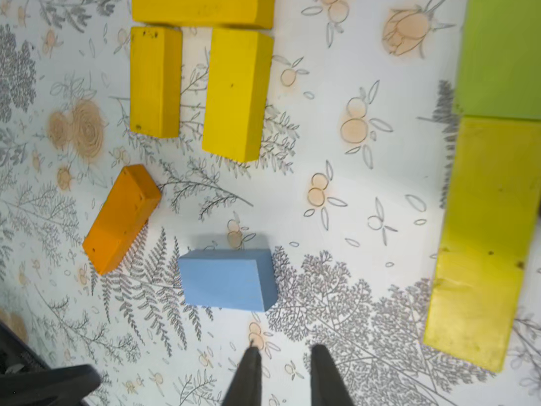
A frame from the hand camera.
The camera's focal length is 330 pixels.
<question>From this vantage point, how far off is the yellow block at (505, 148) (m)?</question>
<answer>0.115 m</answer>
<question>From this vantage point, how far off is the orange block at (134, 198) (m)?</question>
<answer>0.219 m</answer>
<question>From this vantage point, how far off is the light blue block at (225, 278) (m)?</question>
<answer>0.188 m</answer>
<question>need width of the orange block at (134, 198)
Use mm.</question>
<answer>33 mm</answer>
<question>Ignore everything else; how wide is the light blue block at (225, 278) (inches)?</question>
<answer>1.2 in</answer>
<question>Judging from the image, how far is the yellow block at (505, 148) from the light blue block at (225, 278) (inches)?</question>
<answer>5.7 in</answer>
